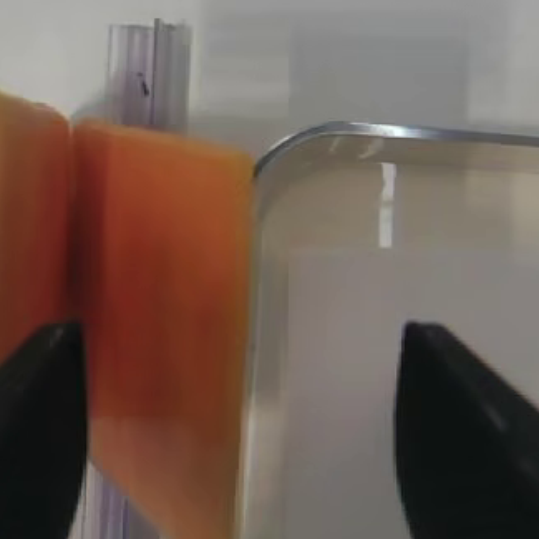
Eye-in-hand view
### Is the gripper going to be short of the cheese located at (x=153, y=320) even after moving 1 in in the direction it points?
yes

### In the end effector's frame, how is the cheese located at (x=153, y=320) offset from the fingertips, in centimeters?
1.8 to the left; 2.3 down; 4.6 forward

